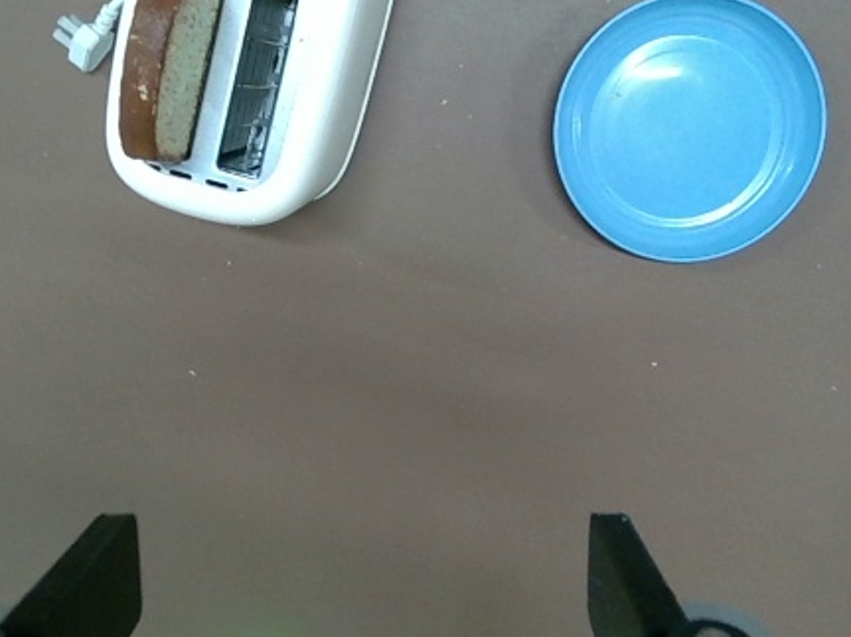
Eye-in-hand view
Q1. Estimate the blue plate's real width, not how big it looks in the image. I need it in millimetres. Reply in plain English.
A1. Somewhere near 197 mm.

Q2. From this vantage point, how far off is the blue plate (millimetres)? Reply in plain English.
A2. I'd say 569 mm.

